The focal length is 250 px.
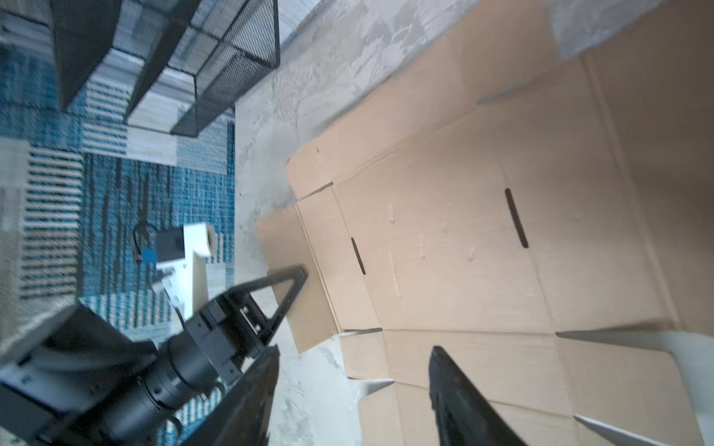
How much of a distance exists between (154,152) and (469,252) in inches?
25.24

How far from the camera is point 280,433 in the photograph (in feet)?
1.328

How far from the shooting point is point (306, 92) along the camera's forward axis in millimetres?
384

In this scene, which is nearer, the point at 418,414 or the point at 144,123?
the point at 418,414

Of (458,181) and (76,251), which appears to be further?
(76,251)

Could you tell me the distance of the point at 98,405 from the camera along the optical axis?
20.7 cm

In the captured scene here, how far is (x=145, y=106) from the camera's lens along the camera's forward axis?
537 mm

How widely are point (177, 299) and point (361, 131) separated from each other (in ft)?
0.772

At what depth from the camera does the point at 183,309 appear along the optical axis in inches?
9.76

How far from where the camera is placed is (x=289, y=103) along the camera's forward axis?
41.8 centimetres

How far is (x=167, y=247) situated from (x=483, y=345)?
0.956 feet

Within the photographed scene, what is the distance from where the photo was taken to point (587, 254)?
160 millimetres

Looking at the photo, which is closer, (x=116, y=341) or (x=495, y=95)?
(x=495, y=95)

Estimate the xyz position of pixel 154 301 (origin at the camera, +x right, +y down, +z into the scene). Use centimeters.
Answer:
(-41.3, 15.8, 52.2)

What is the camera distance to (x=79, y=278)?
17.72 inches

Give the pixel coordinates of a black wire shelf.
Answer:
(200, 58)

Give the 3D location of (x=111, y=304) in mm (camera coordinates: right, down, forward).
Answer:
(-460, 151, 477)

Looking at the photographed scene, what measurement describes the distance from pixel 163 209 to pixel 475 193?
2.014 ft
